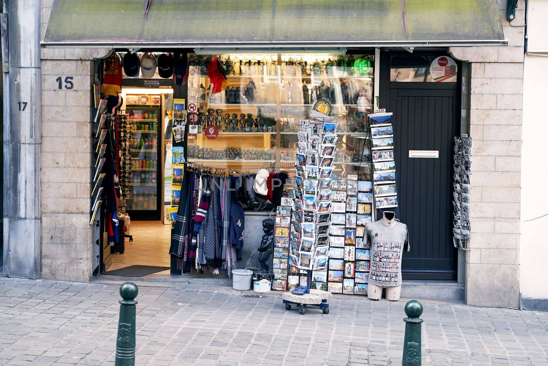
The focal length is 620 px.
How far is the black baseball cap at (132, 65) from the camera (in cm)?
923.4
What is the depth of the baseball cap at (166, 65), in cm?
914.8
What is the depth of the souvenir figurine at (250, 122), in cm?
913.3
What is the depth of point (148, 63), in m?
9.219
